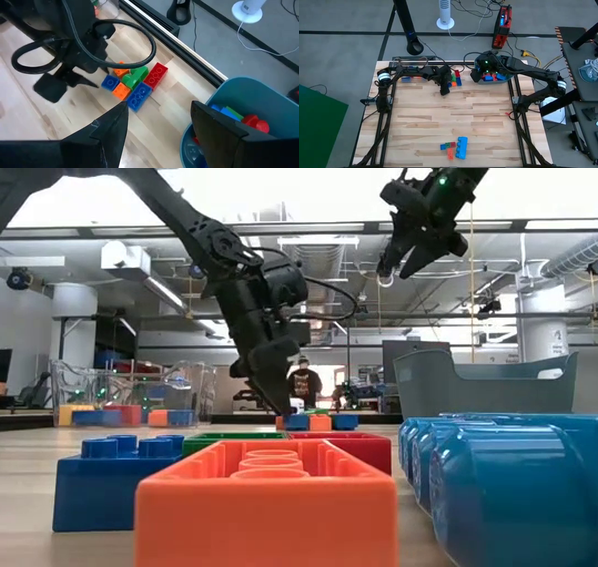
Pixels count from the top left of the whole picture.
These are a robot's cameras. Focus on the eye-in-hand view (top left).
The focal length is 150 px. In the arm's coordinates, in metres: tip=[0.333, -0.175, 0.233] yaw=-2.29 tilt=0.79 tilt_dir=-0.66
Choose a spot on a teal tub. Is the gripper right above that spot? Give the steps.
Teal tub: pixel (261, 100)
Where the gripper would land: (161, 137)
Error right in the image ≈ 0.176 m
Error up in the image ≈ 0.053 m
Image right, in the arm's axes = (cos(yaw), sin(yaw)) = (cos(-2.29), sin(-2.29)) = (-0.659, -0.752)
Image up, in the arm's axes = (-sin(yaw), cos(yaw)) = (0.752, -0.659)
Move = error right · image right + error up · image up = 0.176 · (-0.659, -0.752) + 0.053 · (0.752, -0.659) = (-0.076, -0.167) m
New position = tip + move = (0.333, -0.175) + (-0.076, -0.167) = (0.257, -0.342) m
Length of the move = √((-0.076)² + (-0.167)²) = 0.183 m
Lined up (within 0.02 m)? 0.183 ≥ 0.02, so no
